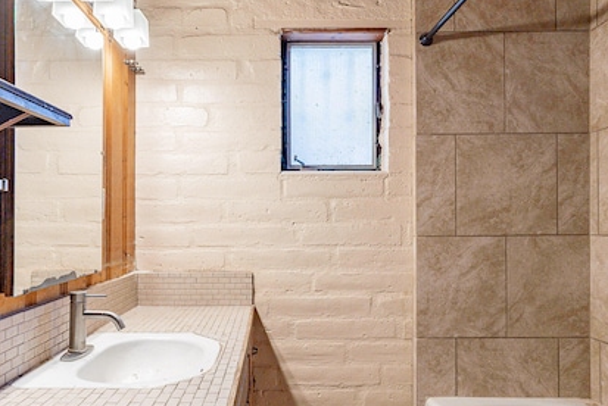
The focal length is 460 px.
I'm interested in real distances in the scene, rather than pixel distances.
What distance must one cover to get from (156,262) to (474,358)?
156 centimetres

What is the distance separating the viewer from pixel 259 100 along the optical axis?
227 cm

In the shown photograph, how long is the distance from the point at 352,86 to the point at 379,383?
4.89 feet

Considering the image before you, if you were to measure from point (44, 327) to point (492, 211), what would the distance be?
181 centimetres

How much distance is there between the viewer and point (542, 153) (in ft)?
6.88

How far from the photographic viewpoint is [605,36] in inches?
79.2

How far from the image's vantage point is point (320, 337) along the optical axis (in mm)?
2203

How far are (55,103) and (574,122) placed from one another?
2.11 metres

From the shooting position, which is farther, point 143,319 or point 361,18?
point 361,18

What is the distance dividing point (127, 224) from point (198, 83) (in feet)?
2.44

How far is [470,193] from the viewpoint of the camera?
211 centimetres

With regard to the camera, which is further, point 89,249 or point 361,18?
point 361,18

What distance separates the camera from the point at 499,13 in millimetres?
2145

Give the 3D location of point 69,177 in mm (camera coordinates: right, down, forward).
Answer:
(-758, -80, 1556)

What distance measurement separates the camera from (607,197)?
1.97 meters

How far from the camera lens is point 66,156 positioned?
154 cm

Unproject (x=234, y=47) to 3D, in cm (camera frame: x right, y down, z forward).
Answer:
(-33, -74, 228)

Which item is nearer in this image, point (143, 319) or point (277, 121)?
point (143, 319)

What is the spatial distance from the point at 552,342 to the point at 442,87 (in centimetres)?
129

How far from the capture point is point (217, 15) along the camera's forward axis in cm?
229

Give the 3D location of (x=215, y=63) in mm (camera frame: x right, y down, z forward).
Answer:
(-416, -660, 2276)
